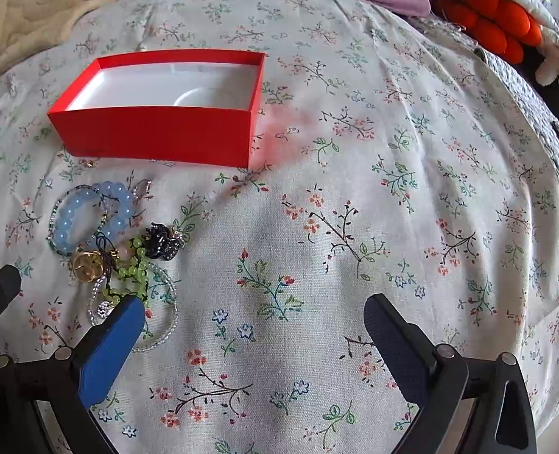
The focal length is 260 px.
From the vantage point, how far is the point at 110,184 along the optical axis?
0.18 metres

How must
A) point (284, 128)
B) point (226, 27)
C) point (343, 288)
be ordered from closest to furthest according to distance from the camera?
point (343, 288), point (284, 128), point (226, 27)

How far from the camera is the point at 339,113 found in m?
0.24

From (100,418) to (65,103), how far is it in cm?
25.4

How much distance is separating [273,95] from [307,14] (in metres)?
0.22

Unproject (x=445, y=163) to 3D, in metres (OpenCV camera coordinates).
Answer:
(0.173, -0.064, 0.226)

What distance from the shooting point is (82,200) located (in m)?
0.17

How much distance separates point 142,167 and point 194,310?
0.12 metres

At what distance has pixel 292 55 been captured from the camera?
0.905 ft

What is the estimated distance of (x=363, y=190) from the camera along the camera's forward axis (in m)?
0.20

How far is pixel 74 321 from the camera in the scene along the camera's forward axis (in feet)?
0.42

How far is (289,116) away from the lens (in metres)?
0.23

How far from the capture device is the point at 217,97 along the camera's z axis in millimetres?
186

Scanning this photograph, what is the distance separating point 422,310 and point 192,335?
15.5 centimetres

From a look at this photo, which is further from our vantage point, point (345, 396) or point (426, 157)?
point (426, 157)

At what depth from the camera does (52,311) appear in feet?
0.42

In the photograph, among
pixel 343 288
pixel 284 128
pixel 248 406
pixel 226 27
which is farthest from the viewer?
pixel 226 27

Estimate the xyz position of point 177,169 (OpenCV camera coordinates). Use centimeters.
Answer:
(-8.0, -4.5, 19.1)

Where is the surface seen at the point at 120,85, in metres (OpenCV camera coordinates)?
(-0.148, -0.135, 0.186)

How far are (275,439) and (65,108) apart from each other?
0.989 ft

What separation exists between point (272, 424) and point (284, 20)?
0.46 metres

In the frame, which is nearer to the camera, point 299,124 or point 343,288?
point 343,288
